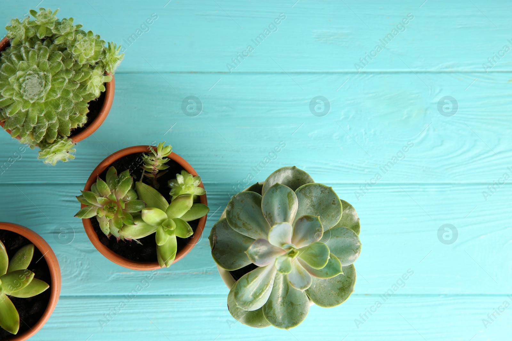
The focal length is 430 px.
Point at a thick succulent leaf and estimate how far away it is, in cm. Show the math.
Position in the image: (285, 305)
Endpoints: (283, 274), (288, 329)
Span in pixels = sqrt((288 - 283)**2 + (329 - 274)**2) = 55 px
True span ~ 4.2 cm
Depth = focal length * true span / span in pixels = 430 * 4.2 / 55 = 32.8 cm
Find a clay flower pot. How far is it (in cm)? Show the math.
Position in the image: (108, 250)
Endpoints: (126, 148), (150, 269)
Span in pixels = sqrt((150 - 126)**2 + (269 - 148)**2) = 123 px
True span ~ 10.7 cm
Depth = focal length * true span / span in pixels = 430 * 10.7 / 123 = 37.4 cm
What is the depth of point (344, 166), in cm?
44.1
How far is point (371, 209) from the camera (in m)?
0.442
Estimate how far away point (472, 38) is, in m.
0.453
